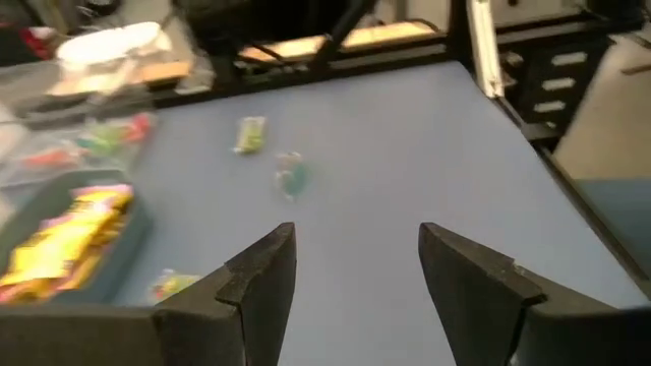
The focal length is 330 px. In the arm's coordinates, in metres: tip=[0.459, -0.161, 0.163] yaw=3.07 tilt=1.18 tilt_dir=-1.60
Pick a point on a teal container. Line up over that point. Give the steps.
Teal container: at (51, 201)
Where the gripper would land: below the image
Gap right in the image ≈ -0.311 m
Gap up in the image ≈ 0.171 m
Image right, in the arm's axes = (cos(yaw), sin(yaw)) = (cos(3.07), sin(3.07)) = (-0.997, 0.072)
Image up, in the arm's axes = (-sin(yaw), cos(yaw)) = (-0.072, -0.997)
Move = gap right × image right + gap up × image up = -0.311 × (-0.997, 0.072) + 0.171 × (-0.072, -0.997) = (0.298, -0.193) m
Goal = tip + move = (0.459, -0.161) + (0.298, -0.193) = (0.757, -0.354) m
Distance to move = √(0.298² + (-0.193)²) = 0.355 m
Lined up already (within 0.02 m)? 0.355 ≥ 0.02, so no
